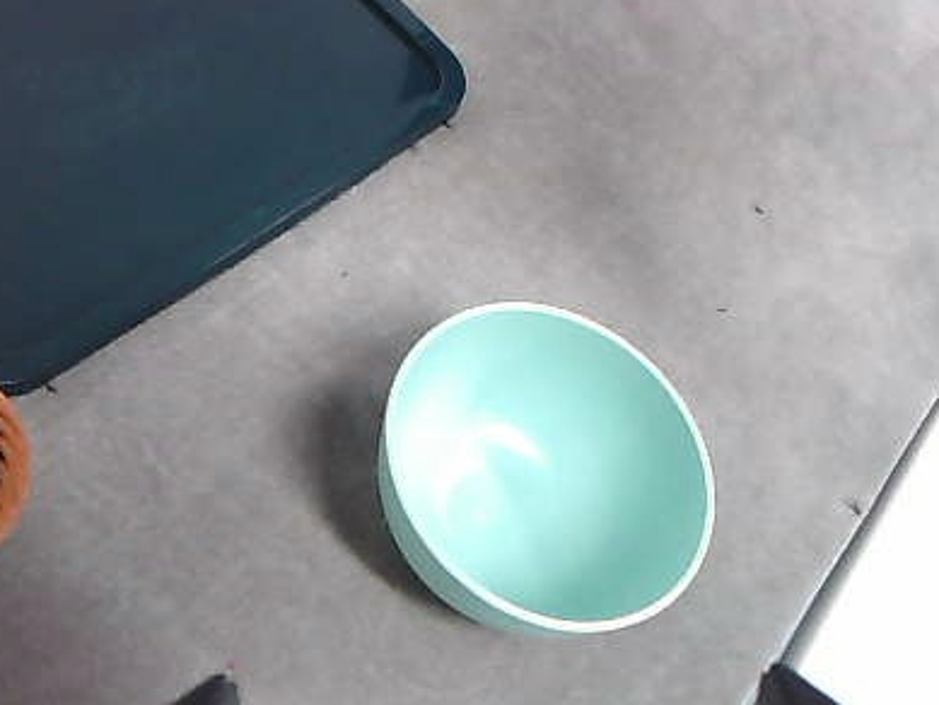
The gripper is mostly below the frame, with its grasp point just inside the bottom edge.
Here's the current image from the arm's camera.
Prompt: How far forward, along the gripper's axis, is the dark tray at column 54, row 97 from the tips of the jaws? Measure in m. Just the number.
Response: 0.323

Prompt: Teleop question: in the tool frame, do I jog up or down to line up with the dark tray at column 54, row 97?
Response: up

